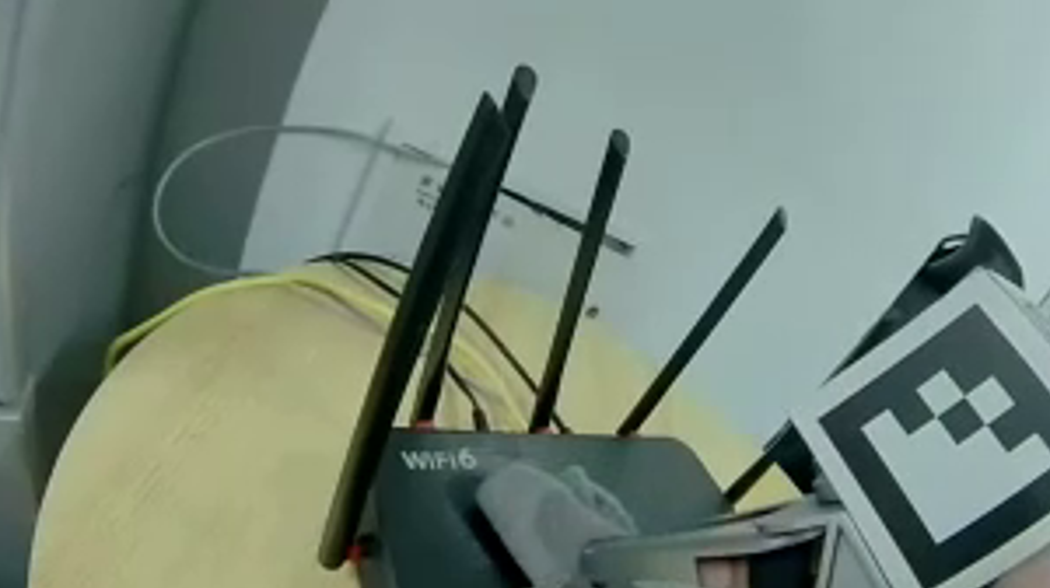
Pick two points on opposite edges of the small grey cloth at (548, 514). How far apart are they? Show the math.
Physical size ≈ 5.0 cm
Edge pixels: (504, 545), (593, 483)
Size in the image = √((593 − 504)² + (545 − 483)²) = 108 px
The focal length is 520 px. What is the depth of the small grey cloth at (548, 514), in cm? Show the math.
Depth = focal length × physical size ÷ size in the image = 520 × 5.0 ÷ 108 = 24.1 cm
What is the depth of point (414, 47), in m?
0.44
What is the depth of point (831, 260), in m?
0.75
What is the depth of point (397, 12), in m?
0.42
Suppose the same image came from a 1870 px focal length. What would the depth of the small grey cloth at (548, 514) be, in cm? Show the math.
Depth = focal length × physical size ÷ size in the image = 1870 × 5.0 ÷ 108 = 86.6 cm
